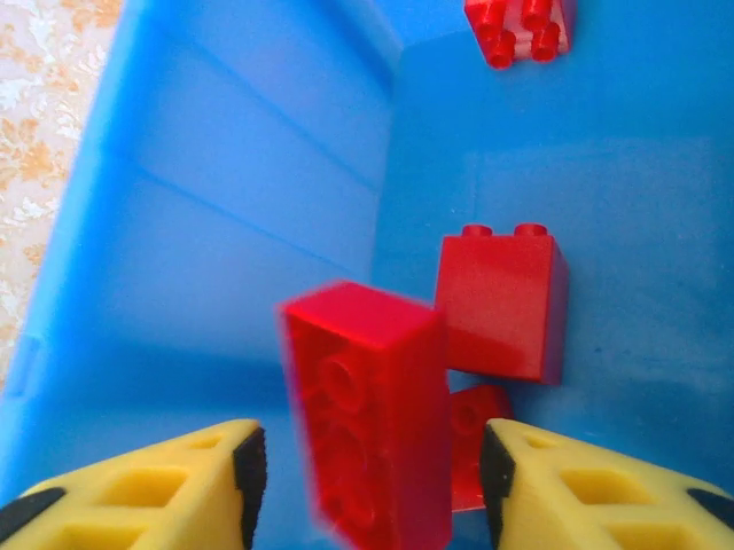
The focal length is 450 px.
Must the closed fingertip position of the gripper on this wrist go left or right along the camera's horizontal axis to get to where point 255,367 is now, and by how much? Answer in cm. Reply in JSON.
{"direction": "left", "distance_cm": 3.3}

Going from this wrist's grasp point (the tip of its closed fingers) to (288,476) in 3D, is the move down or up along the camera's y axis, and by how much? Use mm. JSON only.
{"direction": "down", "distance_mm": 27}

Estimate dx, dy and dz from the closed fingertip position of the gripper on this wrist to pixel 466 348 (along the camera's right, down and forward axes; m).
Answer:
(0.025, -0.014, 0.027)

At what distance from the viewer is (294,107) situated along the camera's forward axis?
0.456ft

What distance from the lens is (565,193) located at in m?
0.150

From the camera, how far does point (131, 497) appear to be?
2.75 inches

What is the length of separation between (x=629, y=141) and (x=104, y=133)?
14.9 centimetres

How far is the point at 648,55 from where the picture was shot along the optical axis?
0.483 feet

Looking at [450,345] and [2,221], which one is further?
[2,221]

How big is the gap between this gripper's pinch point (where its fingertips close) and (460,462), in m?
0.041

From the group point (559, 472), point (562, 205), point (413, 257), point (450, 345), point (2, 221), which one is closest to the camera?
point (559, 472)

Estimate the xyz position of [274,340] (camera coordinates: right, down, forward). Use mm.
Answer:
(-28, 20, 132)

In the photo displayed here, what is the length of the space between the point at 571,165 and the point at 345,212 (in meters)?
0.079

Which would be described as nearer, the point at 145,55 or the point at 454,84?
the point at 145,55

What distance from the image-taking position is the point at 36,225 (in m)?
0.375

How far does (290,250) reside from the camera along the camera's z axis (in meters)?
0.135

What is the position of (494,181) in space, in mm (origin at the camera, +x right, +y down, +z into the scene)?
(45, -33, 164)

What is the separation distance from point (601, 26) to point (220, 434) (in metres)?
0.177

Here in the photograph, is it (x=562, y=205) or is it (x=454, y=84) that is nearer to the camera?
(x=562, y=205)

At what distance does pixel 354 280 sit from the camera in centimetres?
16.6

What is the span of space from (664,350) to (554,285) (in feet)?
0.125

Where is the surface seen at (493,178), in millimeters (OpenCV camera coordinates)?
(45, -34, 165)

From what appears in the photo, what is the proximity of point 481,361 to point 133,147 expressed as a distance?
9.8 centimetres

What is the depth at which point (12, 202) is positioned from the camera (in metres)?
0.358

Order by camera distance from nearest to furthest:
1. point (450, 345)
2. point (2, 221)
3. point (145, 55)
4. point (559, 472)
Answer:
point (559, 472), point (145, 55), point (450, 345), point (2, 221)

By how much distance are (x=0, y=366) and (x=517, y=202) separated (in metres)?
0.437

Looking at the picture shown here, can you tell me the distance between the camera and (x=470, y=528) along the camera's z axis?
0.136 meters
